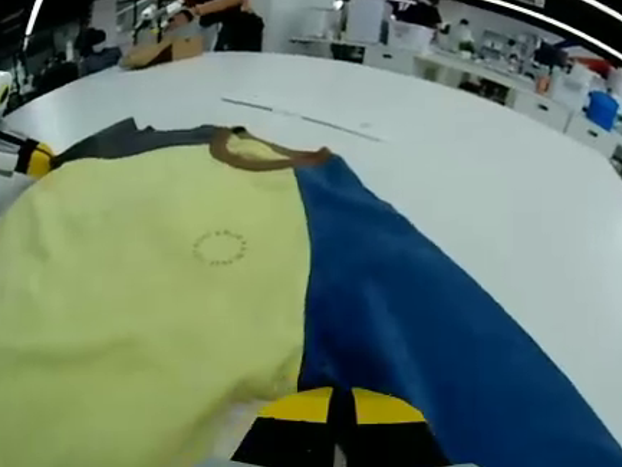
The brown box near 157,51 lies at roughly 38.4 in from the camera.
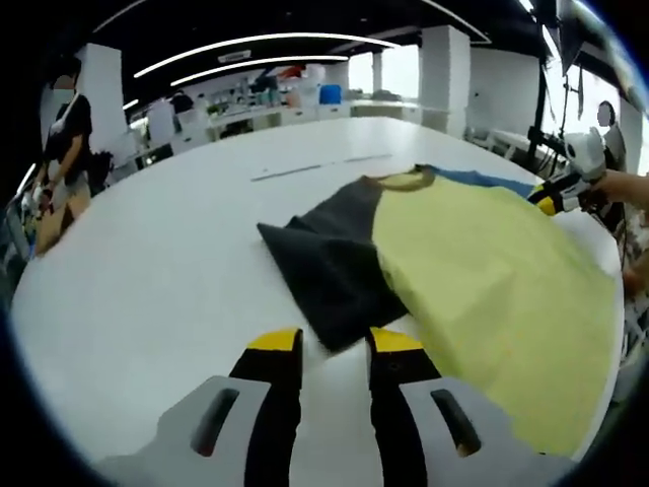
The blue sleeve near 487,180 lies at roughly 12.8 in from the camera.
